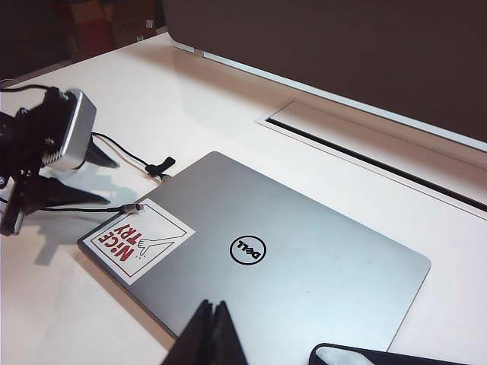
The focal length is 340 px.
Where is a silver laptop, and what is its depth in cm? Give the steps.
Pixel: (305, 277)
Opposite edges: (137, 214), (390, 341)
Size in the image = √((390 − 137)² + (341 − 214)²) = 283 px
Physical size ≈ 30.4 cm
Depth = focal length × physical size ÷ size in the image = 340 × 30.4 ÷ 283 = 36.5 cm
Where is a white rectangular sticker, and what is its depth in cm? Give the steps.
Pixel: (135, 239)
Opposite edges: (106, 263), (168, 212)
Size in the image = √((168 − 106)² + (263 − 212)²) = 80 px
Physical size ≈ 9.1 cm
Depth = focal length × physical size ÷ size in the image = 340 × 9.1 ÷ 80 = 38.7 cm
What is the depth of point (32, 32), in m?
2.44
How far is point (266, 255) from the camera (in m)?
0.38
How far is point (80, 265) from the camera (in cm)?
39.5
